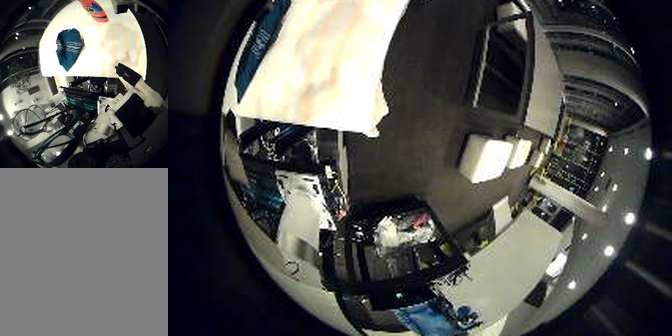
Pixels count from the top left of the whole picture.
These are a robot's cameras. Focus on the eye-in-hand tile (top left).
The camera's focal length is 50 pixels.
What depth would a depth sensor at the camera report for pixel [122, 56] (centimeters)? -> Roughly 19.7 cm.
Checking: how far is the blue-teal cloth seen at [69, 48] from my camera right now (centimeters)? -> Roughly 31.5 cm.
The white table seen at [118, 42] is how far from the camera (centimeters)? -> It's roughly 18.2 cm from the lens.
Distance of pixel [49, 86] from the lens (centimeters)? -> About 307.5 cm from the camera.
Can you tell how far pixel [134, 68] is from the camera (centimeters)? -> Its depth is about 18.1 cm.
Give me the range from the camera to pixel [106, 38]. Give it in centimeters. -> It's about 20.7 cm away.
